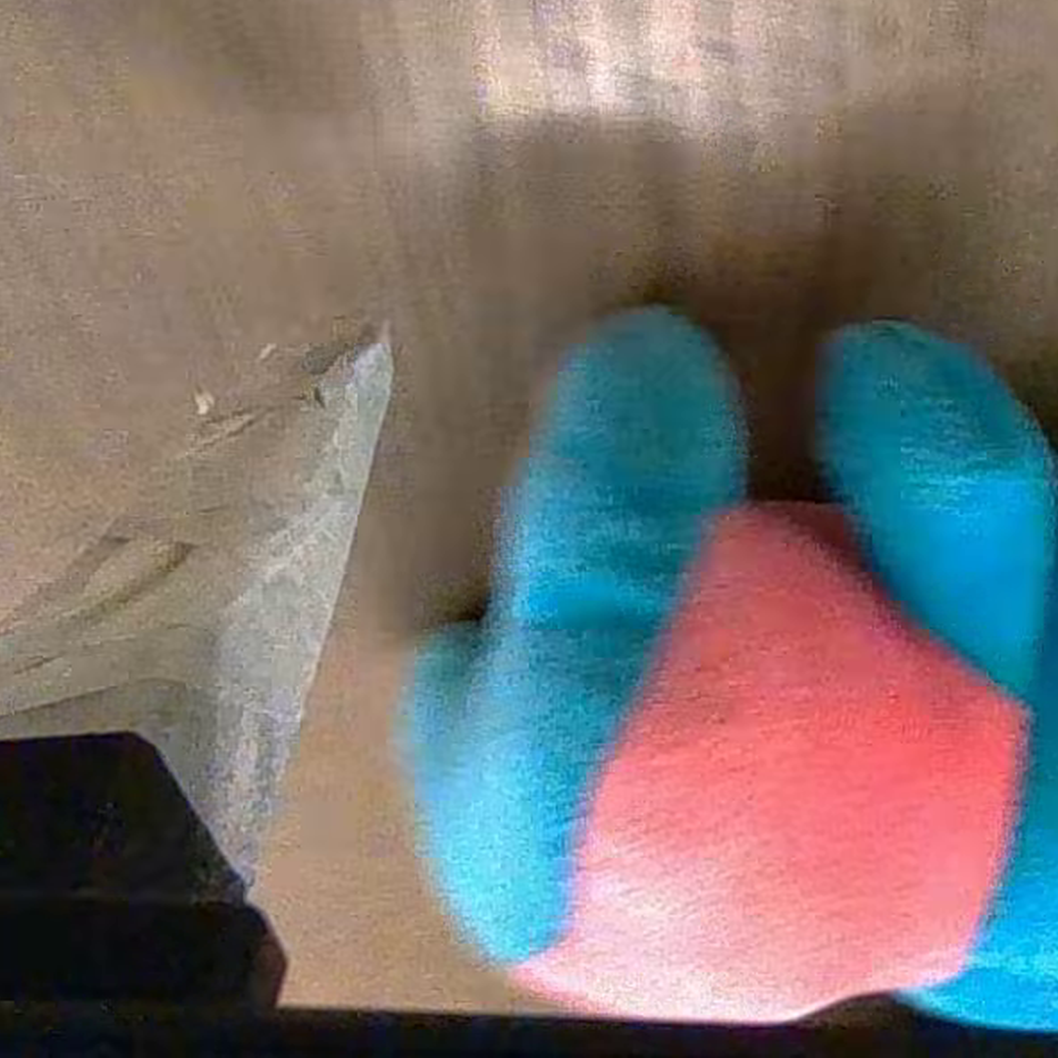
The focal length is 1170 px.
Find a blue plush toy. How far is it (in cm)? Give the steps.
Position in the image: (880, 747)
Opposite edges: (896, 989), (918, 329)
Size in pixels = √((918 − 896)² + (989 − 329)²) = 660 px
True size ≈ 8.5 cm
Distance = focal length × true size / size in pixels = 1170 × 8.5 / 660 = 15.1 cm
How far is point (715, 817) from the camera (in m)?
0.138
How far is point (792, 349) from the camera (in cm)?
17.8
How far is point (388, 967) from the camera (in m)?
0.337
